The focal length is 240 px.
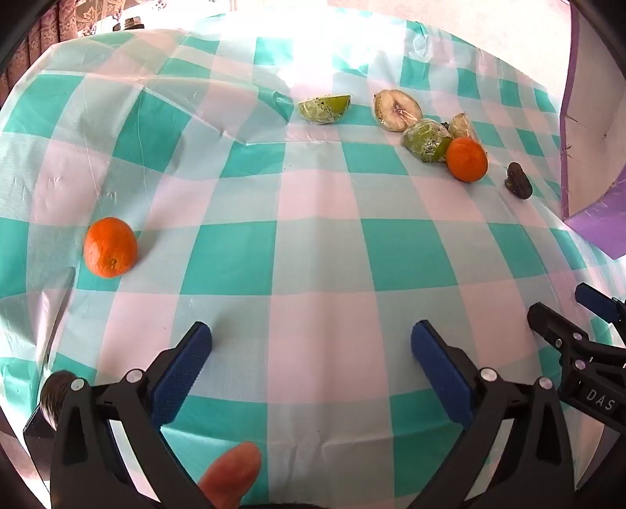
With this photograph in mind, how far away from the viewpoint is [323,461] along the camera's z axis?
78mm

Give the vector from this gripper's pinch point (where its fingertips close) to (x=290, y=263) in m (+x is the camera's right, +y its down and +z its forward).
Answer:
(-0.012, -0.031, 0.010)

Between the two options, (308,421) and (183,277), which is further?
(183,277)

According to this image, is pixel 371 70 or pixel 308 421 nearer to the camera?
pixel 308 421

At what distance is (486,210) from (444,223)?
61 mm

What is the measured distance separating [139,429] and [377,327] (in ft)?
0.365

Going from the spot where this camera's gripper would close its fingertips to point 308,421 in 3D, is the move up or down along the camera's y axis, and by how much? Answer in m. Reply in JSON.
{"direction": "down", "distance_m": 0.038}

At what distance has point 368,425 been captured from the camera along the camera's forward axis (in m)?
0.087

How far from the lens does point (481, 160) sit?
171 millimetres

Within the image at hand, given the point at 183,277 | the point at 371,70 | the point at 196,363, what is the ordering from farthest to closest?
the point at 371,70 → the point at 183,277 → the point at 196,363

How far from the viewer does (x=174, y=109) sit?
0.481 feet

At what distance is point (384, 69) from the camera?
274 millimetres

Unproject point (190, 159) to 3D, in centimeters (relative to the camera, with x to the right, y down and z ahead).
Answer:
(-11.0, -8.9, 18.6)

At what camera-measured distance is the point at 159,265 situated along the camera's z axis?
13.9 centimetres

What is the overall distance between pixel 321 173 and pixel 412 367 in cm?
16.1

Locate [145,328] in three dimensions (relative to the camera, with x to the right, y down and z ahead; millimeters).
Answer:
(-98, 42, 113)

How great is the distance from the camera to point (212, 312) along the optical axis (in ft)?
0.397

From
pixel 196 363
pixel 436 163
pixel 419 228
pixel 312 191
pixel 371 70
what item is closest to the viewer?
pixel 196 363

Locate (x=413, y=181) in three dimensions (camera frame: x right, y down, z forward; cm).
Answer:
(9.0, -6.7, 19.1)

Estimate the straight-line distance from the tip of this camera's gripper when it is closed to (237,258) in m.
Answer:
0.058

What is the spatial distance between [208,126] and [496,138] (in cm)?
41.2

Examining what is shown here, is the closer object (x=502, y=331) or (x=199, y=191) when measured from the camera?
(x=502, y=331)

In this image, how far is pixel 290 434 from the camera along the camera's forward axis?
8.5cm

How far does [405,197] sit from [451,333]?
0.111m

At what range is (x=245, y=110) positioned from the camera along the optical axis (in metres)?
0.204

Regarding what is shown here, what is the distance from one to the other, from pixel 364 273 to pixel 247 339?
74 millimetres

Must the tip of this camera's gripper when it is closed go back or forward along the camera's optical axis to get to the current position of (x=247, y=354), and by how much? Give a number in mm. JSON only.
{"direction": "back", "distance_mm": 22}
